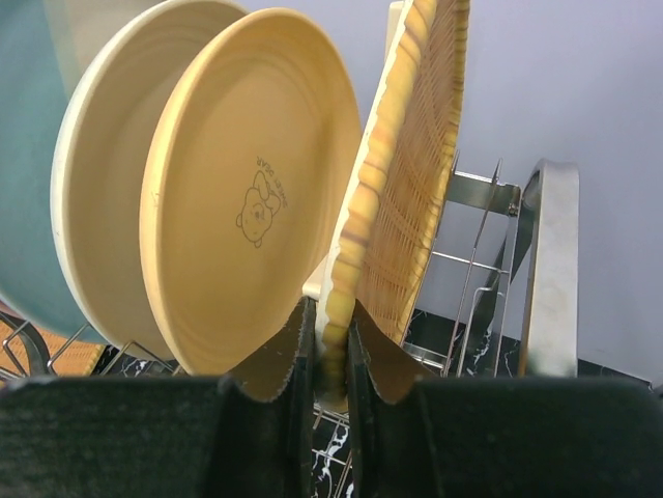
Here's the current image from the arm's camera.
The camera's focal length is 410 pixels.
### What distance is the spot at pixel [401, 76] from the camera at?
11.3 cm

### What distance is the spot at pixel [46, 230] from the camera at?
18.9 cm

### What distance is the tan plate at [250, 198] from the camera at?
21.7 cm

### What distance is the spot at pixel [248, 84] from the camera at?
19.2 cm

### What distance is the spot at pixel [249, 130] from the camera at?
20.3 cm

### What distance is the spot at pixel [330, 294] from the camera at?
10.8 cm

